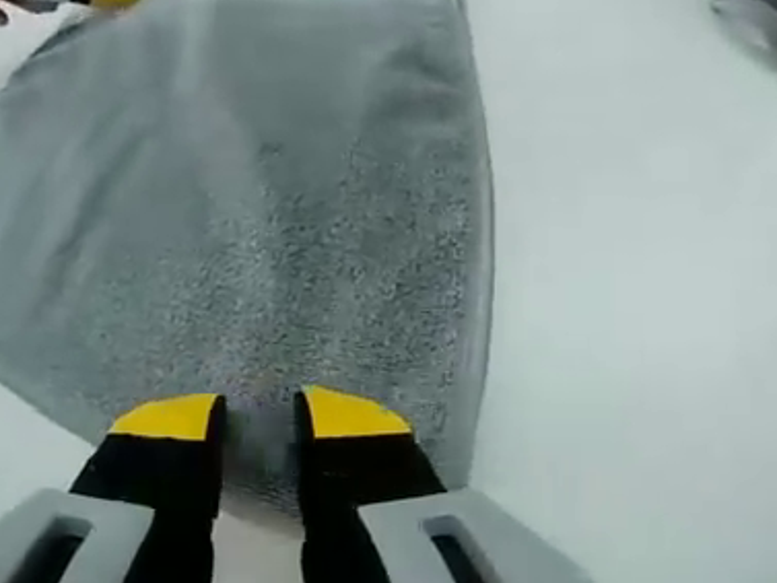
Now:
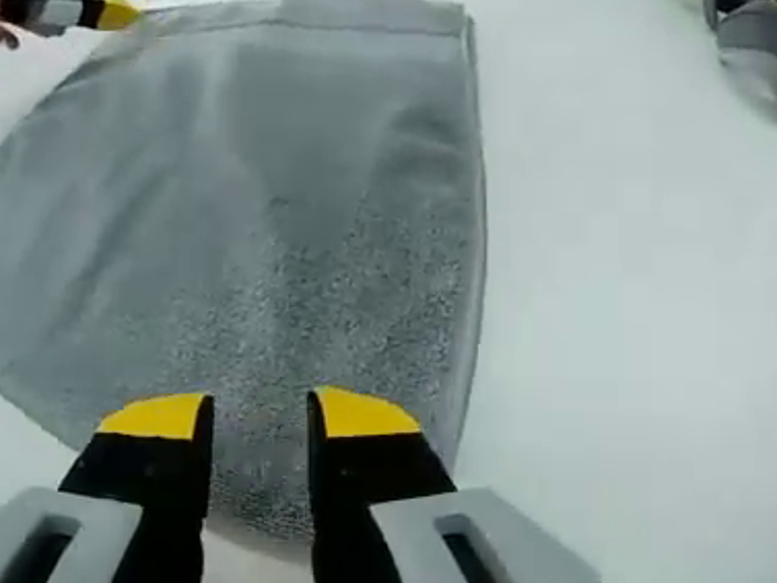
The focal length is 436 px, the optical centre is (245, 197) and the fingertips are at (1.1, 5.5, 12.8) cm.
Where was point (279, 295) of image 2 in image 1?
[275, 245]
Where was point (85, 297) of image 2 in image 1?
[66, 270]
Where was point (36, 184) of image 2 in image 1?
[14, 155]
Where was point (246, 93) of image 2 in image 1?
[226, 46]
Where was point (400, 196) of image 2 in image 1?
[393, 141]
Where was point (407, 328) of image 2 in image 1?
[417, 273]
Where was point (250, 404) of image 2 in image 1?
[253, 367]
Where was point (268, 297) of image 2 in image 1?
[265, 248]
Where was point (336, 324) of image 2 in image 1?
[340, 272]
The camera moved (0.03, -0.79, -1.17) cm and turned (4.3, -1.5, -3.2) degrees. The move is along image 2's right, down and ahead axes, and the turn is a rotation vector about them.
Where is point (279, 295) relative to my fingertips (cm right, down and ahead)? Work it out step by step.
Match in image 1: (275, 245)
Lens distortion: too large to triangulate
Depth ≈ 16.8 cm
Right of the camera = (x − centre x) × depth / focal length = (279 − 245) × 16.8 / 436 = 1.3 cm
Down from the camera = (y − centre y) × depth / focal length = (295 − 197) × 16.8 / 436 = 3.8 cm
Offset = (right, down, depth) − fingertips = (1.3, 3.8, 16.8) − (1.1, 5.5, 12.8) = (0.2, -1.7, 4.0) cm
Between the fingers? no
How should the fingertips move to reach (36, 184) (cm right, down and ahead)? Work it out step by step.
Match in image 1: (14, 155)
Lens distortion: too large to triangulate
Depth ≈ 26.3 cm
Right of the camera ≈ -13.8 cm
Down from the camera ≈ -0.9 cm
Offset = (right, down, depth) − fingertips = (-13.8, -0.9, 26.3) − (1.1, 5.5, 12.8) = (-14.9, -6.4, 13.5) cm
Between the fingers? no
